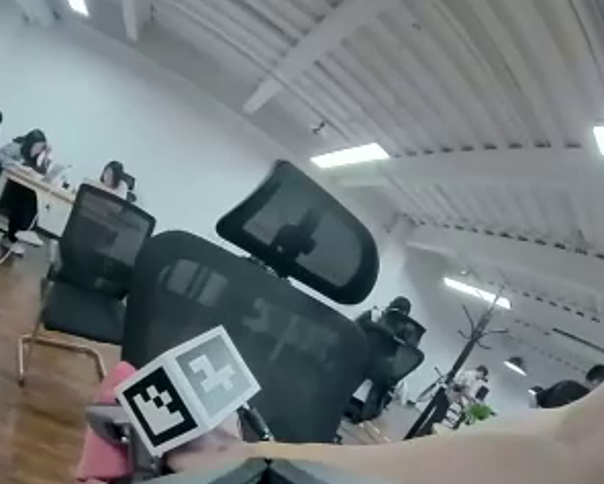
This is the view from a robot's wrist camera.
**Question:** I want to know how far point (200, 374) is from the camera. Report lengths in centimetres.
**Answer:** 19.4 cm

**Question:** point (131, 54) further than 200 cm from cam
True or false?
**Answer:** True

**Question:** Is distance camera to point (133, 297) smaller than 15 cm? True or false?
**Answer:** False

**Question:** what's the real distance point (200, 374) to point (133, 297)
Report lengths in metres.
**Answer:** 0.207 m

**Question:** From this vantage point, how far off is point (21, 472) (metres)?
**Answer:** 0.584 m

